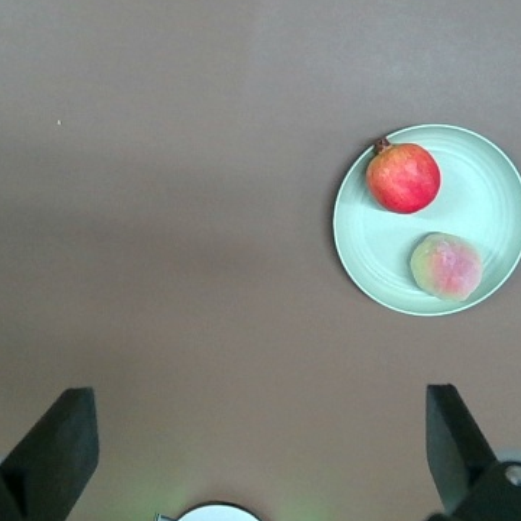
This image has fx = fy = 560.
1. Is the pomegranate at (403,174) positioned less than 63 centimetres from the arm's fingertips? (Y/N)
Y.
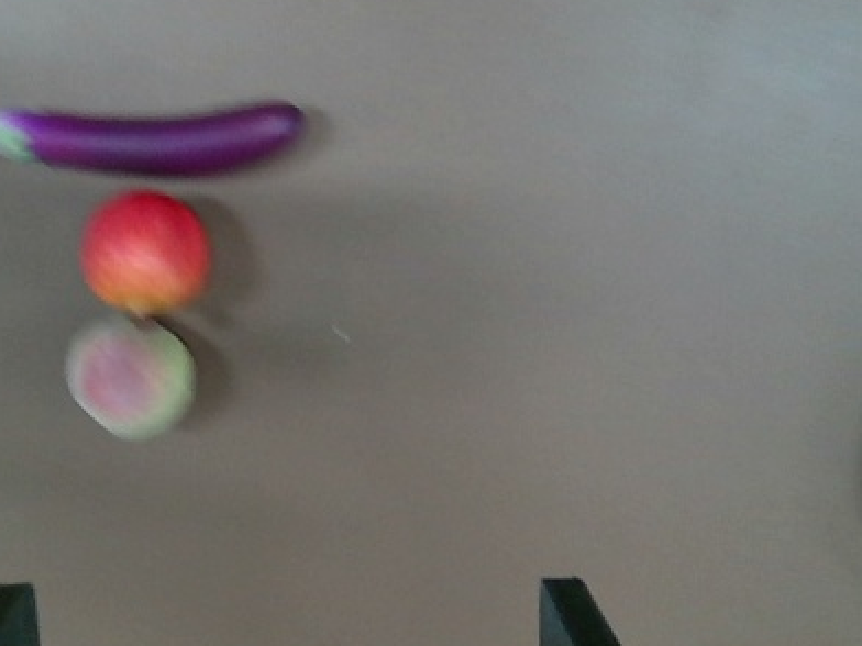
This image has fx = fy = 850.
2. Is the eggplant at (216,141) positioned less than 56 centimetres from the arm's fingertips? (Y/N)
Y.
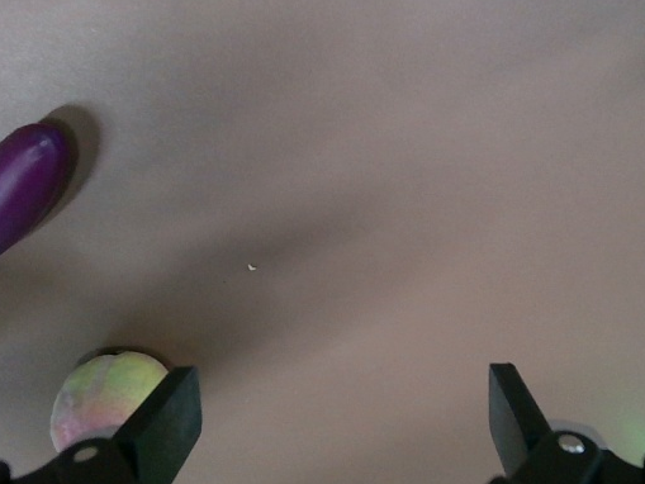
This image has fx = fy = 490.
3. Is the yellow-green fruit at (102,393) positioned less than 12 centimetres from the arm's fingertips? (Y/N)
N.
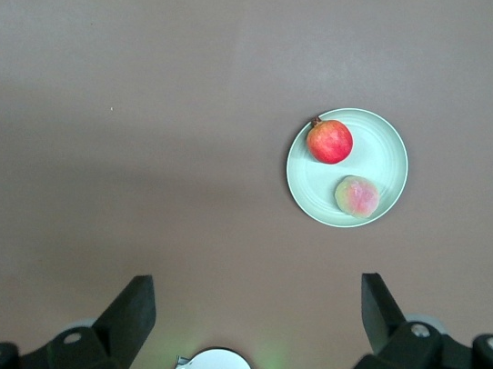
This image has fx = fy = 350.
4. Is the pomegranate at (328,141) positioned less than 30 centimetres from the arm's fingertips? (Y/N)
N.
